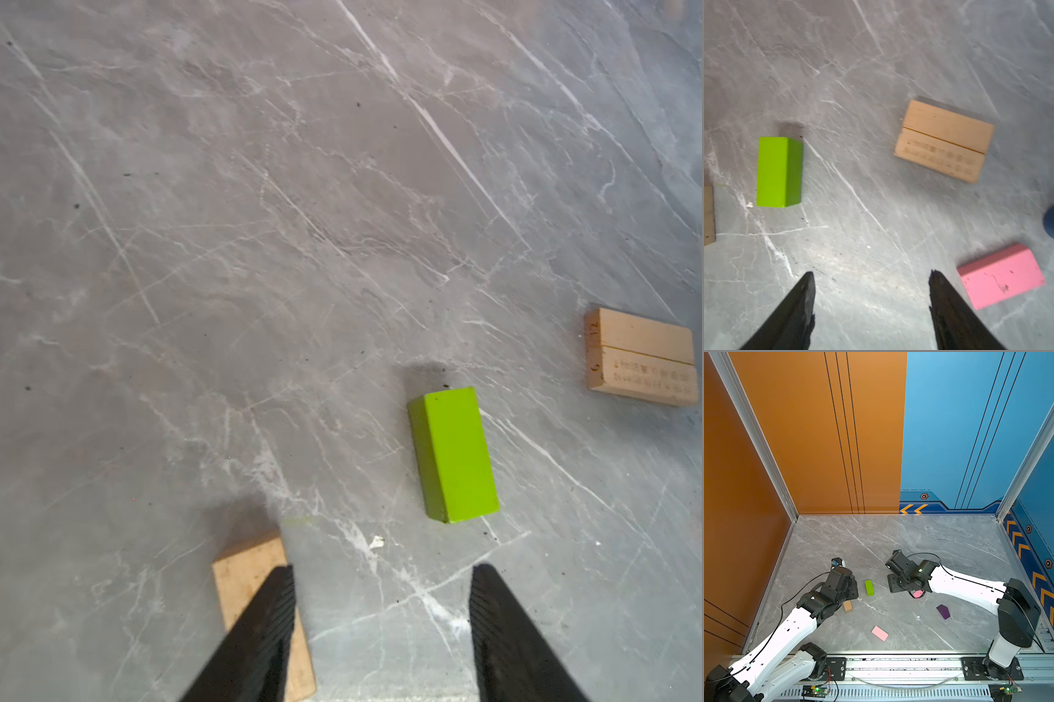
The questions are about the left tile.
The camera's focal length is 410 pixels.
(1) Camera distance of the lime-green bar located at (453, 456)?
Solution: 21 centimetres.
(2) Right or left: which way to slide the gripper toward the lime-green bar located at (453, 456)?
Solution: Right.
